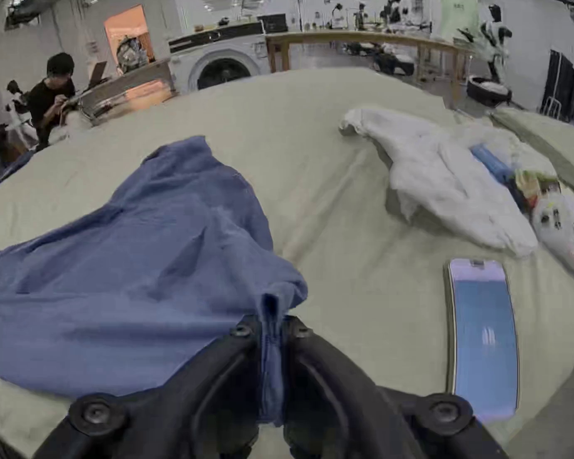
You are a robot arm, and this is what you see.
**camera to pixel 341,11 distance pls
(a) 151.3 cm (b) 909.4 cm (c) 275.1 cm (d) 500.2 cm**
d

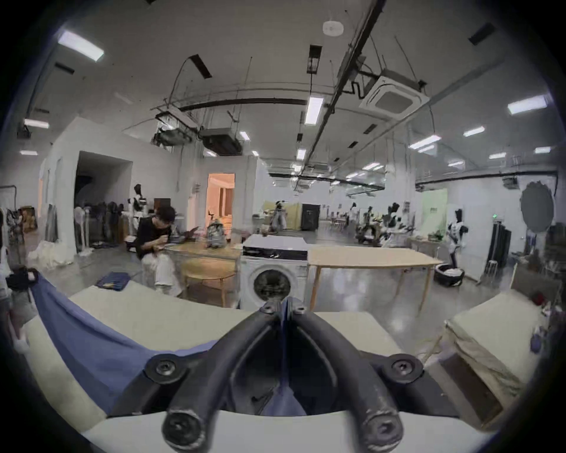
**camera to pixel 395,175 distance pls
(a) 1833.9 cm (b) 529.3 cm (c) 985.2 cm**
b

